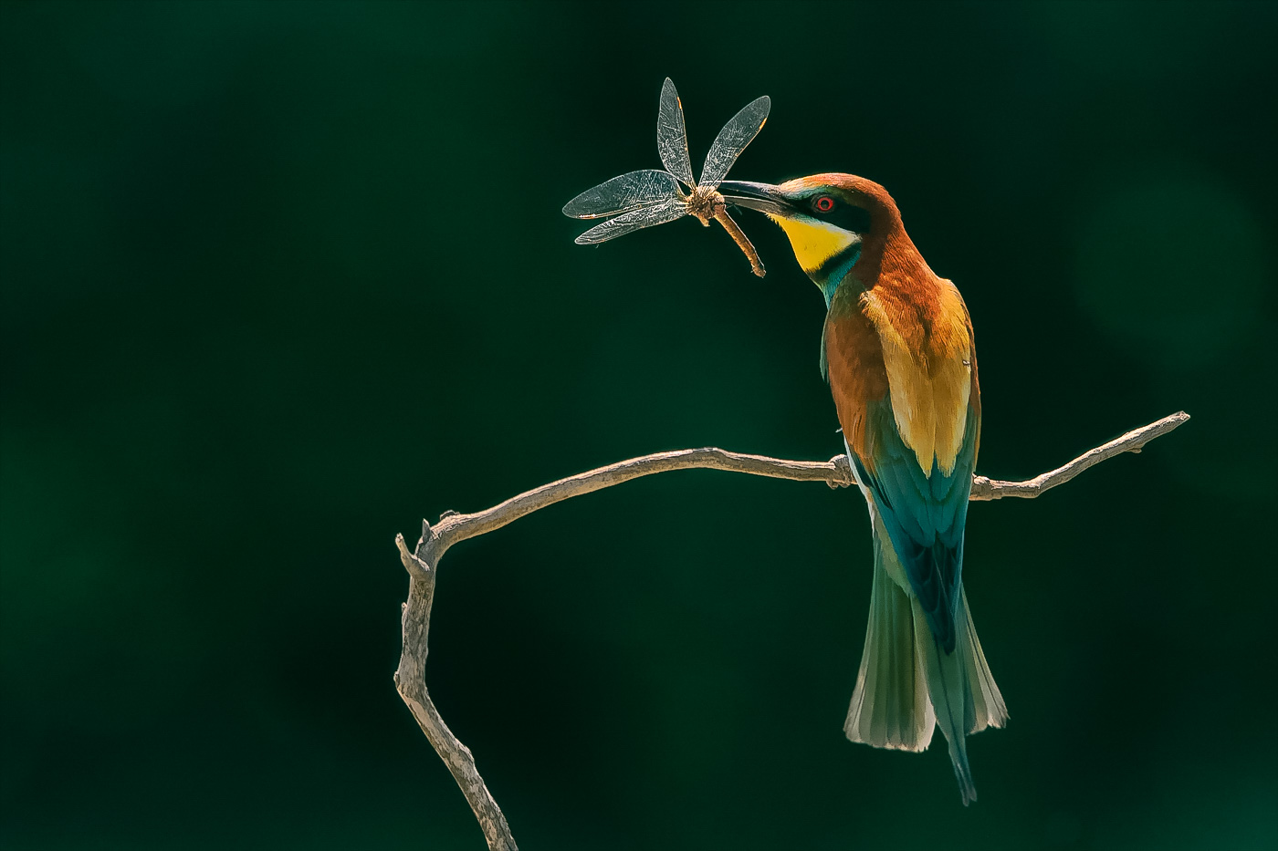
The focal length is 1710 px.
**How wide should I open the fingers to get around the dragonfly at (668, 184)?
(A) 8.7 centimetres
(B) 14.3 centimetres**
A

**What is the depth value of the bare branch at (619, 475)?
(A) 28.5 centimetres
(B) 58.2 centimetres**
B

